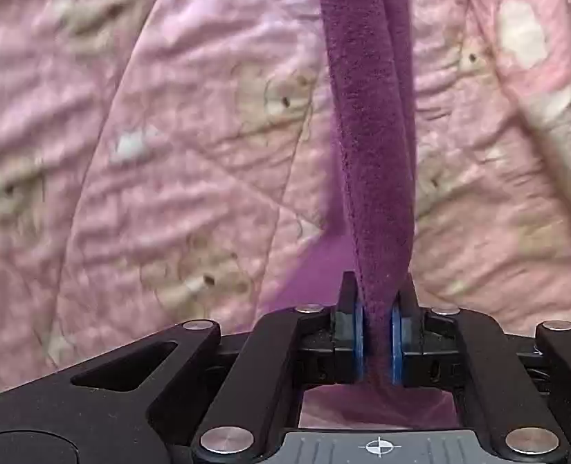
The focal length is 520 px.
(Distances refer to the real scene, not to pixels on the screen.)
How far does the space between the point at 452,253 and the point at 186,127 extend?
0.671 feet

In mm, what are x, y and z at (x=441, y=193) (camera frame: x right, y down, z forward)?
(110, -27, 355)

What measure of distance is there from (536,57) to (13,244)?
40.2 cm

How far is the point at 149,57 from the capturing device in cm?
28.0

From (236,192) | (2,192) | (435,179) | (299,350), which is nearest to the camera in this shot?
(299,350)

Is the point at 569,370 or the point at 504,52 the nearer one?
the point at 569,370

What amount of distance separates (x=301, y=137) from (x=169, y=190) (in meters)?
0.09

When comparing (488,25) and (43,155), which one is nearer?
(43,155)

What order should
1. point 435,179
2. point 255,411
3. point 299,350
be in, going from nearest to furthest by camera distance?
point 255,411 → point 299,350 → point 435,179

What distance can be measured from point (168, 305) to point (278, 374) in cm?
21.6

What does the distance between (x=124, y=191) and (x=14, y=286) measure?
8.2 cm

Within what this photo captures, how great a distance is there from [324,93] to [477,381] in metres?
0.28

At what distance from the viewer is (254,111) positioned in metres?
0.30

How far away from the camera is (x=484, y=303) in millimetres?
368

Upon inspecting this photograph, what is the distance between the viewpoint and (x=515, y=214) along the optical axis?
38.3 cm

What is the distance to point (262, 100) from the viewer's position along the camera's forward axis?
306 millimetres

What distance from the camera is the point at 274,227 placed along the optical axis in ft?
1.01

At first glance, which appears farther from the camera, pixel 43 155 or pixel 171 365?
pixel 43 155

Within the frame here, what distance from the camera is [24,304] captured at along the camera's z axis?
9.93 inches

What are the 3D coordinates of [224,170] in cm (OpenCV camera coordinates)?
(-3.6, -3.5, 29.7)

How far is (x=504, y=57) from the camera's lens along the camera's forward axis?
383mm

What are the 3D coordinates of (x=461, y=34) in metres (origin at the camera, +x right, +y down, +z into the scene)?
(0.135, -0.155, 0.367)

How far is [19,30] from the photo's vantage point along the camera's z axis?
249 millimetres
